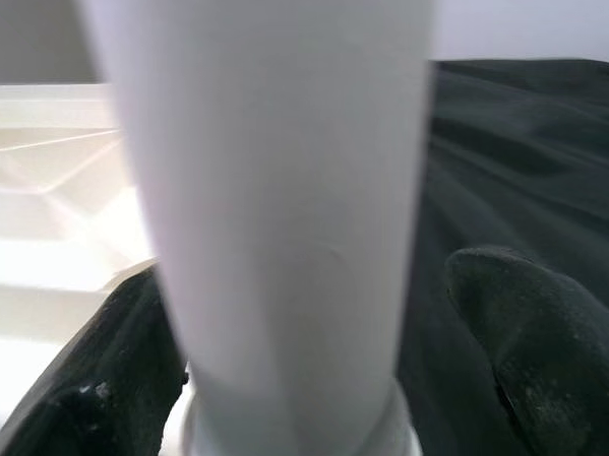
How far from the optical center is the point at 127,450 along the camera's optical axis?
6.2cm

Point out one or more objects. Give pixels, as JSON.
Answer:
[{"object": "leg", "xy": [278, 191]}]

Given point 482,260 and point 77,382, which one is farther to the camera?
point 482,260

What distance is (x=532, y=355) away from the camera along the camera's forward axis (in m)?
0.07

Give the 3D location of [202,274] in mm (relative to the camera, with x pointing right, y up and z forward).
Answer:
(-16, -7, 64)

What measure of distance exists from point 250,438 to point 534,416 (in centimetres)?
4.8

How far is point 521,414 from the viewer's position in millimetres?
73

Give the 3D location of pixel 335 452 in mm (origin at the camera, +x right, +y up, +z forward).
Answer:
(5, -38, 70)

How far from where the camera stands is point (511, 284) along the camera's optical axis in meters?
0.08

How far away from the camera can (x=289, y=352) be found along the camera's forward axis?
0.204 ft

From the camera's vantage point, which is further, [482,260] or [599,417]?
[482,260]

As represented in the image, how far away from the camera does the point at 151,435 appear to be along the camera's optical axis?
0.220ft

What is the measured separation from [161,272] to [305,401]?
0.106ft

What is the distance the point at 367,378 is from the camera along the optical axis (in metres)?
0.07

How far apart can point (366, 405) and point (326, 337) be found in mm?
20

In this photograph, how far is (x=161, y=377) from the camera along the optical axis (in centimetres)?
6.8
